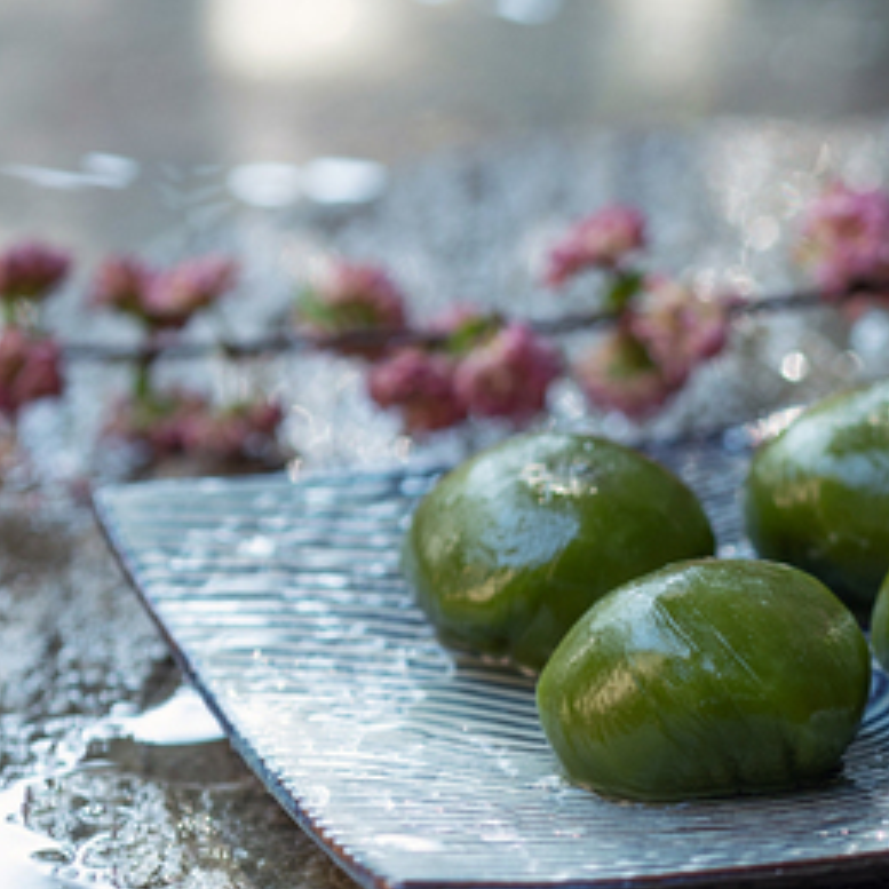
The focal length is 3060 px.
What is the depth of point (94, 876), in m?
0.50
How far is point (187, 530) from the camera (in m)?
0.55
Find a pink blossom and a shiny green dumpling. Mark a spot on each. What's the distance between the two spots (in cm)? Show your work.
Pink blossom: pixel (653, 348), depth ≈ 62.5 cm
Shiny green dumpling: pixel (708, 684), depth ≈ 46.3 cm
Difference in the image plane ≈ 7.7 cm
Depth difference = 62.5 − 46.3 = 16.2 cm
Straight-line distance = √(difference in the image plane² + depth difference²) = √(7.7² + 16.2²) = 17.9 cm
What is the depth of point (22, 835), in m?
0.51
